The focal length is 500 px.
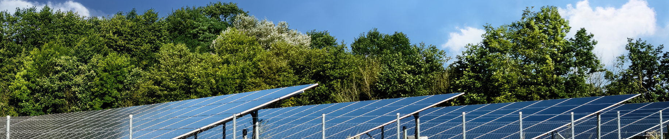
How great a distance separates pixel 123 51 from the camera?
6359cm

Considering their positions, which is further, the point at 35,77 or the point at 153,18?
the point at 153,18

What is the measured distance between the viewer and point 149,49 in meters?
63.6

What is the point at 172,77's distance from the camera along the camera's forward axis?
164 ft

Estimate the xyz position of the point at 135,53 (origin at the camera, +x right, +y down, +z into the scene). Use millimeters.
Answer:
(-25592, -2105, 63974)

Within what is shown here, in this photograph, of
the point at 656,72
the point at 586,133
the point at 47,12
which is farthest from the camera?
the point at 47,12

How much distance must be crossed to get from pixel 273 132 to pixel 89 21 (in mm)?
68412

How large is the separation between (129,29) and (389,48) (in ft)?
110

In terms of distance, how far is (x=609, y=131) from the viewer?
62.3 feet

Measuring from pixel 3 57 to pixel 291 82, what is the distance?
127 ft

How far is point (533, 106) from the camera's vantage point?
60.6 feet

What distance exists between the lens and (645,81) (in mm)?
47695

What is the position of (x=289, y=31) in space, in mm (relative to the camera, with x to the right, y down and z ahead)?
(-5956, -5085, 66281)

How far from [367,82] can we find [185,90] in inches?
723

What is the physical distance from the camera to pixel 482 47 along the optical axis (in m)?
47.5

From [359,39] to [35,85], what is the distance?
41.0 m

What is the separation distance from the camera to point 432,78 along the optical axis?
47377mm

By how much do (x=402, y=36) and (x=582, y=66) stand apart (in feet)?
85.5

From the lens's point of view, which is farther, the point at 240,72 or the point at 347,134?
the point at 240,72

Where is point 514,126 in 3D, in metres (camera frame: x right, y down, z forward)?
(6.61, 2.08, 18.26)

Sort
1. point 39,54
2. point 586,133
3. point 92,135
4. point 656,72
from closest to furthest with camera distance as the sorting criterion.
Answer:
1. point 92,135
2. point 586,133
3. point 656,72
4. point 39,54

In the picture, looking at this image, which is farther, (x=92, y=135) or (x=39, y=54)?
(x=39, y=54)

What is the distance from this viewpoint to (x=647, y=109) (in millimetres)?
19544
